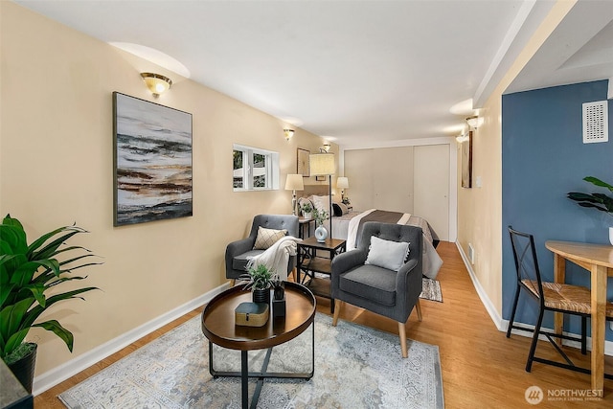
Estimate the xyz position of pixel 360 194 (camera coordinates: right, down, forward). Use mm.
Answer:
(1428, -253, 6703)

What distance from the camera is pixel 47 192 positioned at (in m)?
1.69

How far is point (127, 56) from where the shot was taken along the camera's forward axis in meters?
2.11

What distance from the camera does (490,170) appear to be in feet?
8.57

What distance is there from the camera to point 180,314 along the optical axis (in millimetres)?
2590

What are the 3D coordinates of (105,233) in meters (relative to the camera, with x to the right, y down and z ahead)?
(-1.58, 0.23, 2.00)

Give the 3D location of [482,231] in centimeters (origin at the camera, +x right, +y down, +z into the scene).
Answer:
(208, 32, 300)

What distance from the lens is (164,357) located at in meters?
1.94

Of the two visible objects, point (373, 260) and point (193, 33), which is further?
point (373, 260)

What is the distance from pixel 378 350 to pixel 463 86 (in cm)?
284

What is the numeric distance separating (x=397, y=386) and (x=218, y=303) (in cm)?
130

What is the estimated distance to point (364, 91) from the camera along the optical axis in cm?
298

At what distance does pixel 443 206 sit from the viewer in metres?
5.83

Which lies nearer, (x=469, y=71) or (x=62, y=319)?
(x=62, y=319)

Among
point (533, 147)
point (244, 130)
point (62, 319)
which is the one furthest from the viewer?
point (244, 130)

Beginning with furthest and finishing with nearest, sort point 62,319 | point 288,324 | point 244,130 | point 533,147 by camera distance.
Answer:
1. point 244,130
2. point 533,147
3. point 62,319
4. point 288,324

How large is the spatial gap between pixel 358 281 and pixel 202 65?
2.38 meters

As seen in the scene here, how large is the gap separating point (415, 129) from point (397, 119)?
3.32 feet

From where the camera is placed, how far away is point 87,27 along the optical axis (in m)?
1.78

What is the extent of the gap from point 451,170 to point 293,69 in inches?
187

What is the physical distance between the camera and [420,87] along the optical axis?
112 inches

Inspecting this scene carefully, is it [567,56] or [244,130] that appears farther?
[244,130]

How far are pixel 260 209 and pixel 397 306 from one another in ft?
7.82
